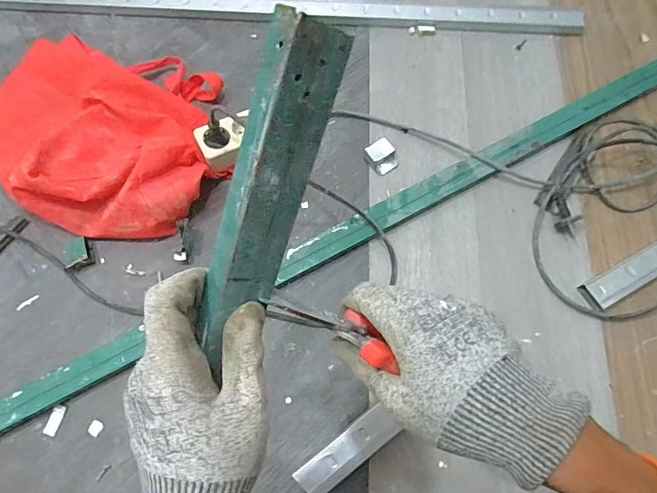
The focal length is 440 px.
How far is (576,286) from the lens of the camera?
1.981 feet

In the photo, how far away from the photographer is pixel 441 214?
644 millimetres

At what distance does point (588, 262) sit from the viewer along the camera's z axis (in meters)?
0.62

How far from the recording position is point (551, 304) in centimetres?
59.5

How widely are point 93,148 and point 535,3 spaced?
30.13 inches

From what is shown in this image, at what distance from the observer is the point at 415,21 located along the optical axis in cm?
75.6

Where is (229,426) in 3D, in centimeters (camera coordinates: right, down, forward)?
(-5.3, 9.6, 22.7)

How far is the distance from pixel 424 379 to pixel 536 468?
74 mm

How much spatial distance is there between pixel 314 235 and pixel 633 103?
1.849ft

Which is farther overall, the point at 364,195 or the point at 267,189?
the point at 364,195

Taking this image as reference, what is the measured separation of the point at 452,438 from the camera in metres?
0.26

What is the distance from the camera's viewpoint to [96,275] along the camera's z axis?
606 mm

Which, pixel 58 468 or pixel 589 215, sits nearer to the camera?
pixel 58 468

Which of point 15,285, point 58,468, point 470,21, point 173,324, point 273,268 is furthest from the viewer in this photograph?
point 470,21

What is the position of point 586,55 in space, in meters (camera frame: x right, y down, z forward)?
(0.426, -0.313, 0.752)

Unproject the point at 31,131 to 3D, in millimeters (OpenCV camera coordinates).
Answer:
(-422, -162, 619)

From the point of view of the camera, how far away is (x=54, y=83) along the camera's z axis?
2.068 ft

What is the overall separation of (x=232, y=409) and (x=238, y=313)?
0.172 ft

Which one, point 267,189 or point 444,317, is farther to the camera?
point 444,317

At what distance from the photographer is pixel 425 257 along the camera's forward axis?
62.1 centimetres

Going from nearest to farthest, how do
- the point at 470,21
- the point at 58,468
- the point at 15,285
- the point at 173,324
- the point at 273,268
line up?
the point at 173,324 → the point at 273,268 → the point at 58,468 → the point at 15,285 → the point at 470,21

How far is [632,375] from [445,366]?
449 mm

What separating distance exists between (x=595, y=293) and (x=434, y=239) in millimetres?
218
